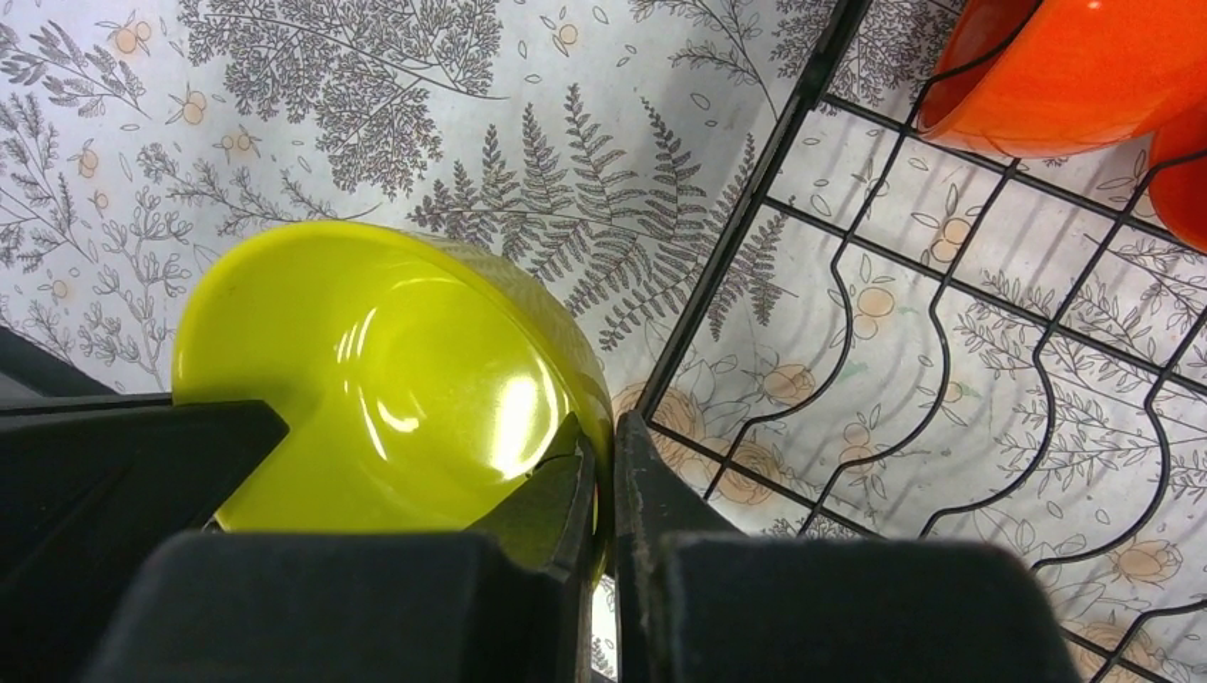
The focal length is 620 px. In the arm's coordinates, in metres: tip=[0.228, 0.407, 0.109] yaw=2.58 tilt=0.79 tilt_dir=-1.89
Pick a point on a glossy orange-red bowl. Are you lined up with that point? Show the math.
Glossy orange-red bowl: at (1095, 77)
Going straight down, the gripper lands at: (667, 367)
Error right in the picture: about 0.102 m
Error up in the picture: about 0.075 m
Picture right, in the arm's axes = (cos(yaw), sin(yaw)) = (cos(2.58), sin(2.58)) = (-0.846, 0.533)
Picture up, in the arm's axes = (-sin(yaw), cos(yaw)) = (-0.533, -0.846)
Move = error right * picture right + error up * picture up = 0.102 * (-0.846, 0.533) + 0.075 * (-0.533, -0.846) = (-0.126, -0.009) m
Goal = tip + move = (0.228, 0.407) + (-0.126, -0.009) = (0.102, 0.398) m
Length of the move = sqrt((-0.126)^2 + (-0.009)^2) = 0.126 m
Lined up (within 0.02 m)? 0.126 >= 0.02, so no
